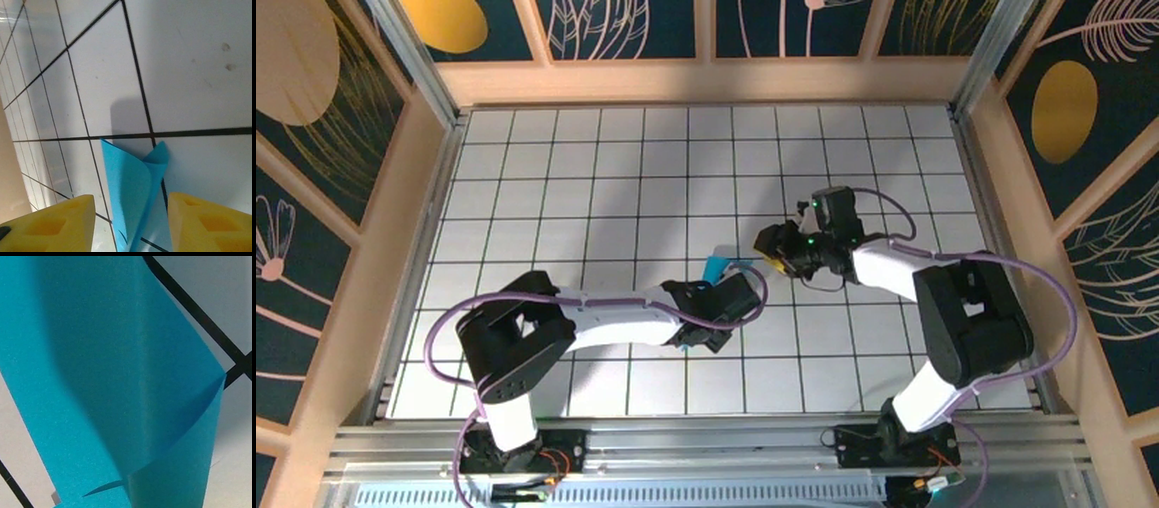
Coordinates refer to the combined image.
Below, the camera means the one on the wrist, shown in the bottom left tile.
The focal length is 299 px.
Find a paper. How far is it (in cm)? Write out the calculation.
Pixel: (108, 373)
Endpoints: (33, 440), (218, 363)
Size in pixels = √((218 − 33)² + (440 − 363)²) = 200 px
True size ≈ 7.7 cm
Depth = focal length × true size / size in pixels = 299 × 7.7 / 200 = 11.5 cm
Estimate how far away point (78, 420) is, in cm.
11.0
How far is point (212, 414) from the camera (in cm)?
10.1
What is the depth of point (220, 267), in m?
0.102
